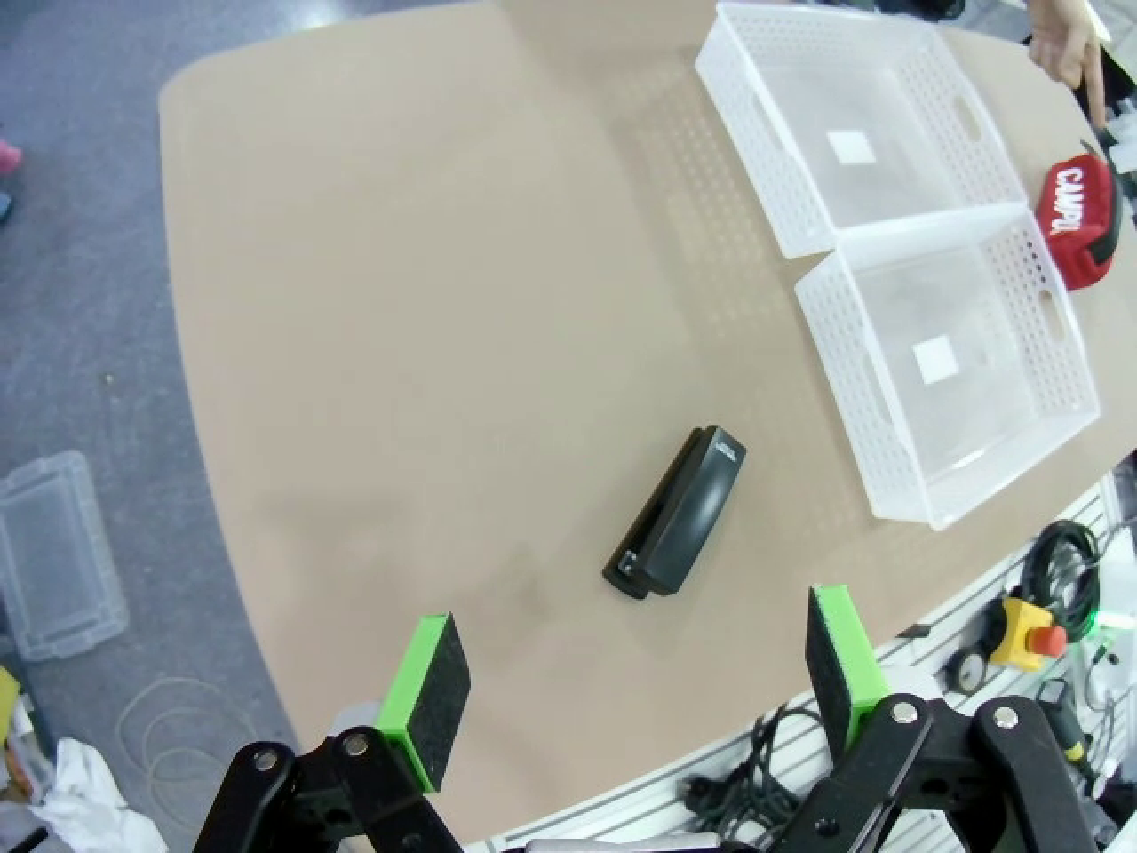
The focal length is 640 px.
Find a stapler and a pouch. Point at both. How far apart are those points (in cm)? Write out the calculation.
Stapler: at (675, 512), depth ≈ 37.8 cm
Pouch: at (1072, 196), depth ≈ 56.4 cm
Offset across the image ≈ 63.3 cm
Depth offset = 56.4 − 37.8 = 18.6 cm
Distance = √(offset across the image² + depth offset²) = √(63.3² + 18.6²) = 66.0 cm
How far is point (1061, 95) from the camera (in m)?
0.684
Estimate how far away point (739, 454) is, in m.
0.405
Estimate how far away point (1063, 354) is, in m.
0.493
